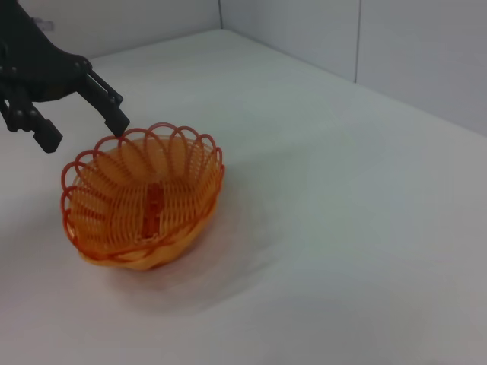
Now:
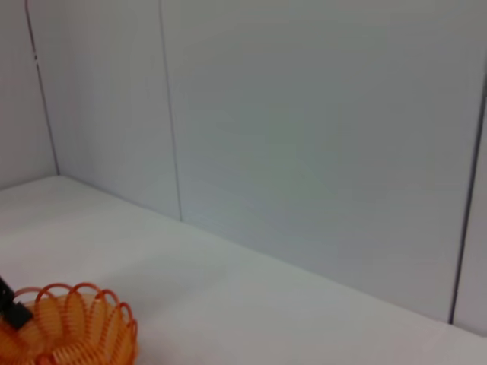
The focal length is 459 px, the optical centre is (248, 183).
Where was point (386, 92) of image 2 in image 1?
out of view
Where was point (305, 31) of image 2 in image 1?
out of view
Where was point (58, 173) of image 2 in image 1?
[221, 27]
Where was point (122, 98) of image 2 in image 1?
out of view
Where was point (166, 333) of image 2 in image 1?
[346, 193]
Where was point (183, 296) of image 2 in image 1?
[361, 159]
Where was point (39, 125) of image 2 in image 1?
out of view
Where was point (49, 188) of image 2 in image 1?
[215, 42]
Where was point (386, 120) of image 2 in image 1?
out of view
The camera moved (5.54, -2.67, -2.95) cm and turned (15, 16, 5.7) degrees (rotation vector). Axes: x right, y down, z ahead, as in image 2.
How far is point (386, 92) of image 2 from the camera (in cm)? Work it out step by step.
Same point in image 1: out of view, so can't triangulate
Depth by eye ≈ 43.2 cm
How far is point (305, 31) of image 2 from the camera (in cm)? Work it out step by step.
Same point in image 1: out of view, so can't triangulate
Depth by eye ≈ 47.3 cm
